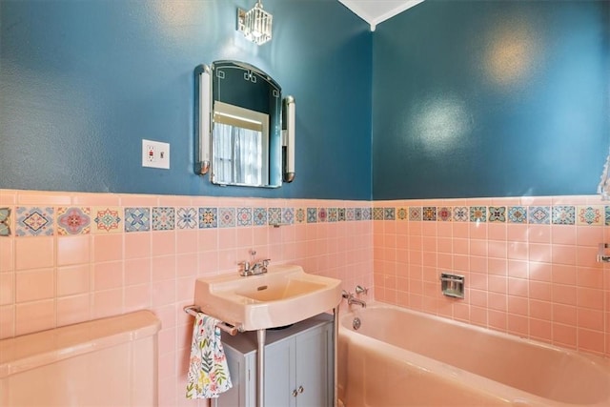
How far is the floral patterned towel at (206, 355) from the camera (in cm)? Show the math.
Edge pixels: (213, 317), (208, 398)
Physical size ≈ 30.4 cm
Size in pixels = √((213 - 208)² + (398 - 317)²) = 81 px
Focal length ≈ 290 px
Depth = focal length × physical size / size in pixels = 290 × 30.4 / 81 = 108.8 cm
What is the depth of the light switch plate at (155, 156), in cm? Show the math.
Edge pixels: (155, 140), (155, 168)
Physical size ≈ 11.0 cm
Size in pixels = 168 - 140 = 28 px
Depth = focal length × physical size / size in pixels = 290 × 11.0 / 28 = 113.9 cm
